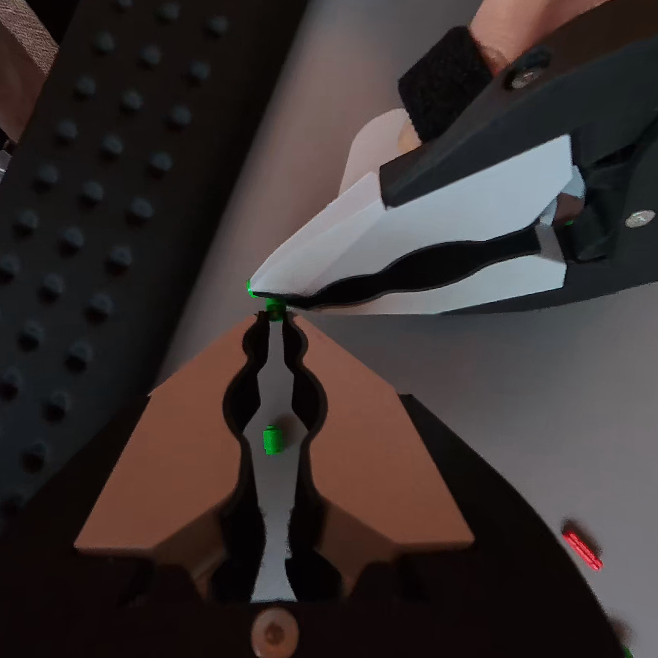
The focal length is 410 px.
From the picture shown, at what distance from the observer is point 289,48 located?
0.195 m

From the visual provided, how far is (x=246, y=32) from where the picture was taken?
0.176m

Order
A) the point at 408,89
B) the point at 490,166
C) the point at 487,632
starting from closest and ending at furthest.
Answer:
1. the point at 487,632
2. the point at 490,166
3. the point at 408,89

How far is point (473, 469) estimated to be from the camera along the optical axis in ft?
0.259

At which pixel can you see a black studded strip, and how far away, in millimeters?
(59, 233), 163 millimeters

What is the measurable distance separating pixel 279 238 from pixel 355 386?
0.104 m

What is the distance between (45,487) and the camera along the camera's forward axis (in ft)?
0.218

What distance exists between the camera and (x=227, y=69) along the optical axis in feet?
0.569

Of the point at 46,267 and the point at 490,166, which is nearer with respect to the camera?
the point at 490,166

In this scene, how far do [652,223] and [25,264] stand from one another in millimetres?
216

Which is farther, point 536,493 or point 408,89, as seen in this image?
point 536,493

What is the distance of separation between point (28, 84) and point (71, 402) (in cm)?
21.9

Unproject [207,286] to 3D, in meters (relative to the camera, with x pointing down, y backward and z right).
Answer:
(-0.019, -0.180, -0.056)

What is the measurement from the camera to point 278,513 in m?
0.166

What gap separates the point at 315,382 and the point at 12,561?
66 millimetres

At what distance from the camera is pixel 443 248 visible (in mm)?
144

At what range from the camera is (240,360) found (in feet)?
0.341

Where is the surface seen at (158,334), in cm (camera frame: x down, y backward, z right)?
(0.3, -16.8, -7.4)
